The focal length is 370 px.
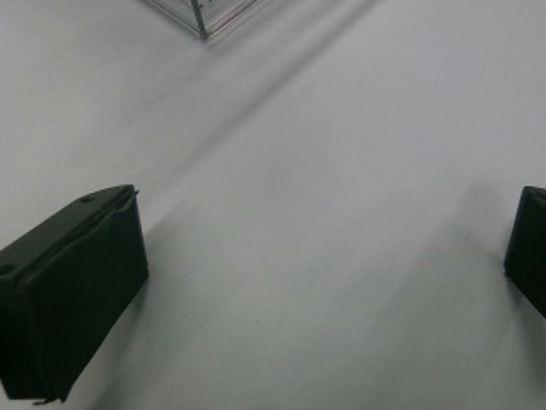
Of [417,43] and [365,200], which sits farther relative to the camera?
[417,43]

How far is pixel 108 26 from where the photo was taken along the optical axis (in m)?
0.133

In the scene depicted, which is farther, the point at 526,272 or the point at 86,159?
the point at 86,159

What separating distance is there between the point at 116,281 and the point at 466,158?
97mm

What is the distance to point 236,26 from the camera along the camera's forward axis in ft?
0.428

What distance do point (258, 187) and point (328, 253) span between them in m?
0.027

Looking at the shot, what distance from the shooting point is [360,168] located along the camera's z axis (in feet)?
0.348

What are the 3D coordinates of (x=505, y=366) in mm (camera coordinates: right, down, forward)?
(56, 39, 84)

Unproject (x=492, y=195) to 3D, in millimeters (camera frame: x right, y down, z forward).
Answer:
(62, -3, 100)

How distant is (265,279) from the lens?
9.6 cm

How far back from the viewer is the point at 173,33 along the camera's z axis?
0.131 m

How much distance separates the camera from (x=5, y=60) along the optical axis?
12.9 cm

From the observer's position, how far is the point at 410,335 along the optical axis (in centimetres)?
8.8

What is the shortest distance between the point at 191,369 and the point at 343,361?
3.6cm

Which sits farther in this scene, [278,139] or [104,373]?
[278,139]

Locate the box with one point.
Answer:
(200, 17)

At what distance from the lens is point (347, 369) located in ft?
0.282

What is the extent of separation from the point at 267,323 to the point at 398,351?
0.032m
